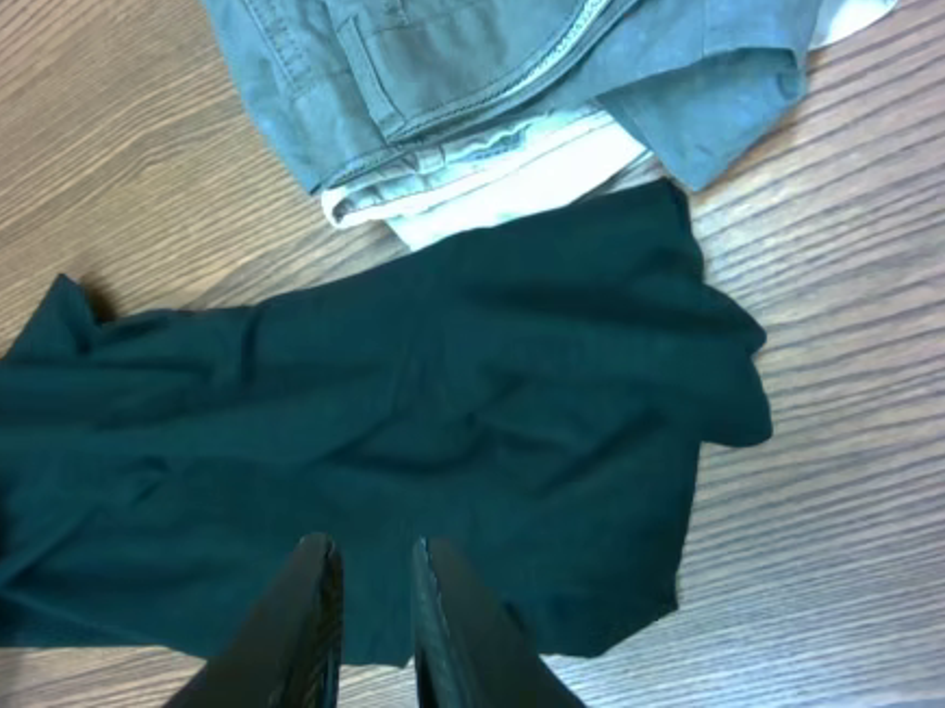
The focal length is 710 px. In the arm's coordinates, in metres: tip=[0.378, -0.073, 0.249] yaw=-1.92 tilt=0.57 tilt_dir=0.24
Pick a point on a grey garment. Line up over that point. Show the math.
Grey garment: at (392, 24)
Going straight down, the gripper lands at: (552, 410)
Offset right in the picture ≈ -0.051 m
Offset up in the picture ≈ 0.153 m
Picture right, in the arm's axes = (cos(yaw), sin(yaw)) = (cos(-1.92), sin(-1.92)) = (-0.342, -0.940)
Picture up, in the arm's axes = (-sin(yaw), cos(yaw)) = (0.940, -0.342)
Move = offset right * picture right + offset up * picture up = -0.051 * (-0.342, -0.940) + 0.153 * (0.940, -0.342) = (0.161, -0.004) m
New position = tip + move = (0.378, -0.073) + (0.161, -0.004) = (0.539, -0.077) m
Length of the move = sqrt(0.161^2 + (-0.004)^2) = 0.161 m
Lined up before the move (within 0.02 m)? 0.161 >= 0.02, so no
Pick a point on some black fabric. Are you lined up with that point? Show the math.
Black fabric: at (474, 396)
Going straight down, the gripper lands at: (552, 410)
Offset right in the picture ≈ -0.036 m
Offset up in the picture ≈ 0.006 m
Picture right, in the arm's axes = (cos(yaw), sin(yaw)) = (cos(-1.92), sin(-1.92)) = (-0.342, -0.940)
Picture up, in the arm's axes = (-sin(yaw), cos(yaw)) = (0.940, -0.342)
Move = offset right * picture right + offset up * picture up = -0.036 * (-0.342, -0.940) + 0.006 * (0.940, -0.342) = (0.018, 0.032) m
New position = tip + move = (0.378, -0.073) + (0.018, 0.032) = (0.396, -0.041) m
Length of the move = sqrt(0.018^2 + 0.032^2) = 0.037 m
Lined up (within 0.02 m)? 0.037 >= 0.02, so no
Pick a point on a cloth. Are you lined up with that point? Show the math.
Cloth: at (570, 150)
Going straight down, the gripper lands at: (552, 410)
Offset right in the picture ≈ 0.009 m
Offset up in the picture ≈ 0.118 m
Picture right, in the arm's axes = (cos(yaw), sin(yaw)) = (cos(-1.92), sin(-1.92)) = (-0.342, -0.940)
Picture up, in the arm's axes = (-sin(yaw), cos(yaw)) = (0.940, -0.342)
Move = offset right * picture right + offset up * picture up = 0.009 * (-0.342, -0.940) + 0.118 * (0.940, -0.342) = (0.108, -0.049) m
New position = tip + move = (0.378, -0.073) + (0.108, -0.049) = (0.486, -0.122) m
Length of the move = sqrt(0.108^2 + (-0.049)^2) = 0.119 m
Lined up (within 0.02 m)? 0.119 >= 0.02, so no
